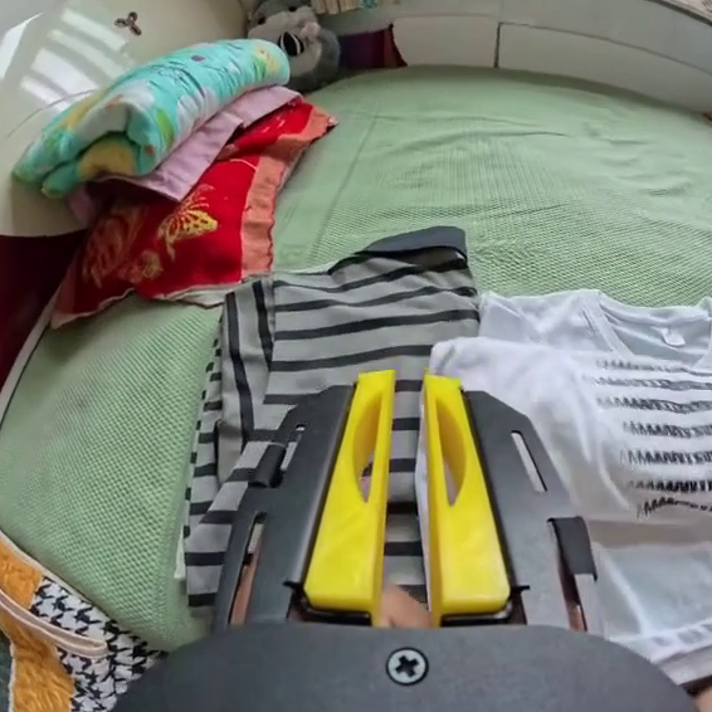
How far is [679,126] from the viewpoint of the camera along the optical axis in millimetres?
693

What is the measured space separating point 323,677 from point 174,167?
64.4 cm

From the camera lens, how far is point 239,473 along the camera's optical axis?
280mm

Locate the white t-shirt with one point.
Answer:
(711, 467)

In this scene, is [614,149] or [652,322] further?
[614,149]

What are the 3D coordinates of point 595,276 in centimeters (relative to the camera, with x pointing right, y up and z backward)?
(29.8, 11.0, -37.8)

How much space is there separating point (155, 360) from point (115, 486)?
172 millimetres

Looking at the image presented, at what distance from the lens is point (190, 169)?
0.513 m

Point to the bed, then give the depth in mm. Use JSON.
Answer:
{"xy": [560, 178], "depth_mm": 521}

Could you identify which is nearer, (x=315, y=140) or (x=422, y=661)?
(x=422, y=661)

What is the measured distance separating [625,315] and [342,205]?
45.4 cm

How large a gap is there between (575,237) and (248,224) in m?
0.481

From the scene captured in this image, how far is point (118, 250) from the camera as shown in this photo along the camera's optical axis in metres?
0.521

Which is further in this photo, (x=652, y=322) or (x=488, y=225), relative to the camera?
(x=488, y=225)

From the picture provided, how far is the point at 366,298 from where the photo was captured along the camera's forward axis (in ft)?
1.231

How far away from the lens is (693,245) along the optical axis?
1.252 feet

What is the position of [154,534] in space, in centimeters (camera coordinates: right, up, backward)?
(-21.8, -17.5, -31.1)

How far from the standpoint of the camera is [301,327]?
1.203 ft

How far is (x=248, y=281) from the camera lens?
0.424m
